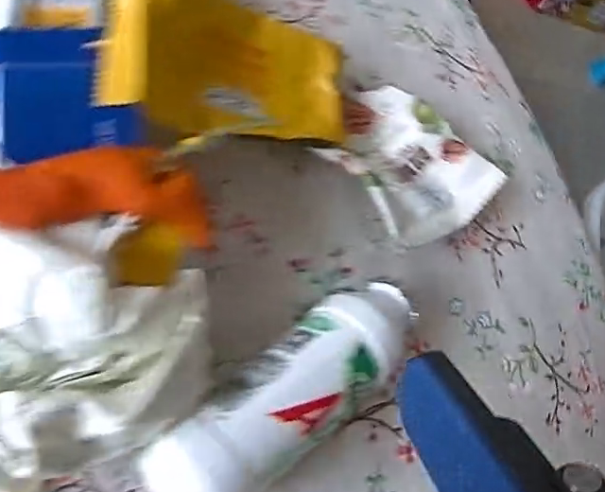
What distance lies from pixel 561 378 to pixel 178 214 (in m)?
0.219

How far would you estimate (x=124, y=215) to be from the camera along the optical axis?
0.167 m

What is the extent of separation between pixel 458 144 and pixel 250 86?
0.354ft

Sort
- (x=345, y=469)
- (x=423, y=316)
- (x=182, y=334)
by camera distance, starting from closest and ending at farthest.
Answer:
(x=182, y=334) < (x=345, y=469) < (x=423, y=316)

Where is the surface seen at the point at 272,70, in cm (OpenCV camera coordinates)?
(-1.1, -7.3, 23.7)

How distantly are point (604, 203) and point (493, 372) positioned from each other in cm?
20.0

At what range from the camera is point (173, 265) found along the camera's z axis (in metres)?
0.181

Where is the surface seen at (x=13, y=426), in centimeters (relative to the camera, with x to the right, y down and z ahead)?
(-7.3, 4.9, 13.4)

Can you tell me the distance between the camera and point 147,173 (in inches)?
6.42

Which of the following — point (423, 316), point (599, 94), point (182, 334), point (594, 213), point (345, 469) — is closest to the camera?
point (182, 334)

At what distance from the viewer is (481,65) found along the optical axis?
1.158 ft

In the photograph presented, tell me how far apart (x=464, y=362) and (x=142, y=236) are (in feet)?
0.517

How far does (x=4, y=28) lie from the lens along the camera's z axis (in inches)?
7.31

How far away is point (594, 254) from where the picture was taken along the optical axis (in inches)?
13.06

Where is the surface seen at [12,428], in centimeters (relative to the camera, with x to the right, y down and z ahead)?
(-7.3, 5.0, 13.4)

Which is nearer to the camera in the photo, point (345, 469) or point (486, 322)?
point (345, 469)

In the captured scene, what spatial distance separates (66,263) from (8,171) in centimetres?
3.2

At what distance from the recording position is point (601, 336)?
0.985 ft

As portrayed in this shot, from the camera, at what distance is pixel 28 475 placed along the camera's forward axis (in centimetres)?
13.4

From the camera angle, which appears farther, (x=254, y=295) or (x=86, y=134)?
(x=254, y=295)

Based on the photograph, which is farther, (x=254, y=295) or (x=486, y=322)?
(x=486, y=322)

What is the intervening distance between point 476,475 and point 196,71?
170 mm

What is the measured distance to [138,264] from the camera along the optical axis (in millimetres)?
172
